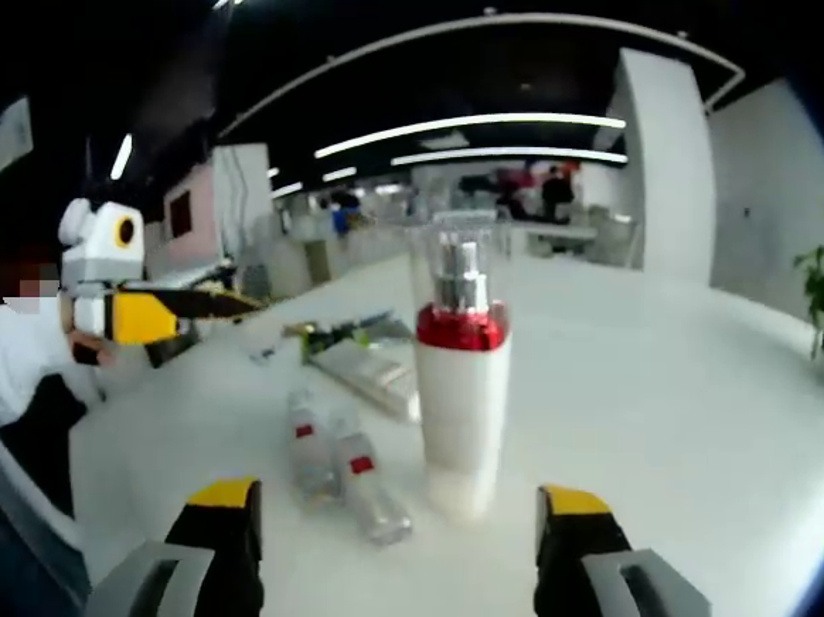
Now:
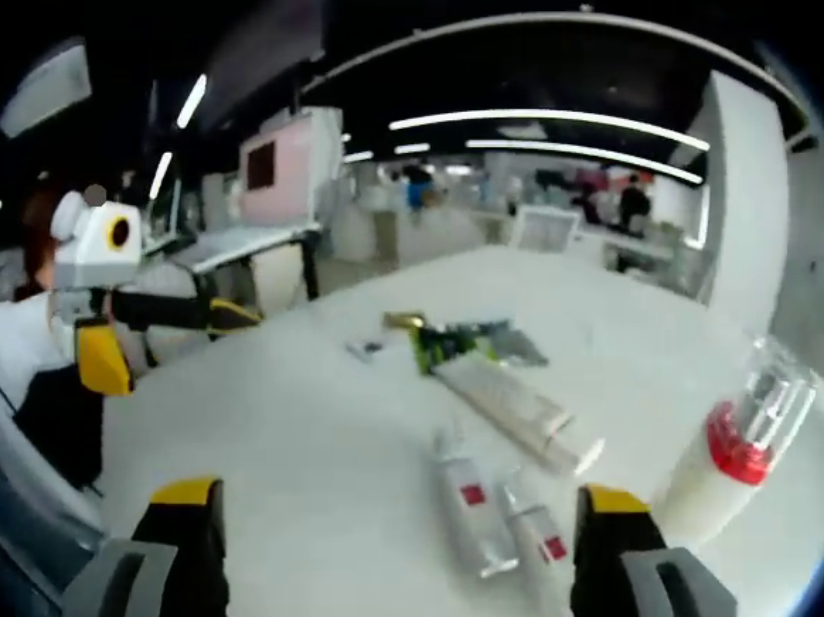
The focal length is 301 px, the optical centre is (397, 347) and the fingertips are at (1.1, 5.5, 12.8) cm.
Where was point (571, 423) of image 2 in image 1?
[406, 374]
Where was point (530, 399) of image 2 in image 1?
[375, 364]
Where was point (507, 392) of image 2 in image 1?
[358, 362]
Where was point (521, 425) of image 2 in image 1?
[365, 383]
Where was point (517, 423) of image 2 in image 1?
[362, 383]
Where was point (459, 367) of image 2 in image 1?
[329, 352]
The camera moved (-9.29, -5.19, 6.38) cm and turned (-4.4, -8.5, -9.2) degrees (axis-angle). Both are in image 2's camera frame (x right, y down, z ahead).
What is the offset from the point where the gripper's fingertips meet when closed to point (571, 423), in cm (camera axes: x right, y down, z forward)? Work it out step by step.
In image 1: (406, 374)
Lens distortion: too large to triangulate
Estimated depth ≈ 20.6 cm
Right of the camera ≈ 13.8 cm
Down from the camera ≈ 6.1 cm
From the fingertips = (right, down, depth) − fingertips = (13.8, 6.1, 20.6) − (1.1, 5.5, 12.8) = (12.7, 0.6, 7.8) cm
Between the fingers? no
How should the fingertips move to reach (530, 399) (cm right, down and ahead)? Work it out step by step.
In image 1: (375, 364)
Lens distortion: too large to triangulate
Estimated depth ≈ 24.2 cm
Right of the camera ≈ 11.5 cm
Down from the camera ≈ 4.5 cm
From the fingertips = (right, down, depth) − fingertips = (11.5, 4.5, 24.2) − (1.1, 5.5, 12.8) = (10.4, -1.0, 11.4) cm
Between the fingers? no
